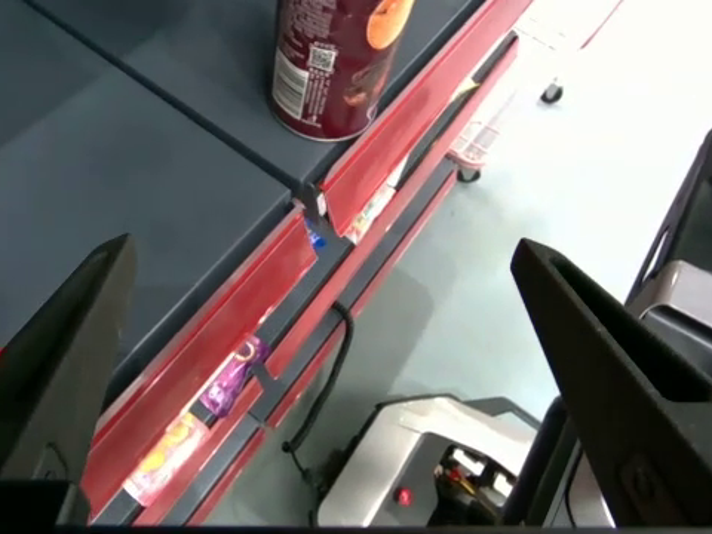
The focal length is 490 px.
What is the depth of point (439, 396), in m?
0.973
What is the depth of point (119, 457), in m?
0.221
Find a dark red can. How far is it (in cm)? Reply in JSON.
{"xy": [340, 34], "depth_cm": 22.2}
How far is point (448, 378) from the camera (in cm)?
119.8
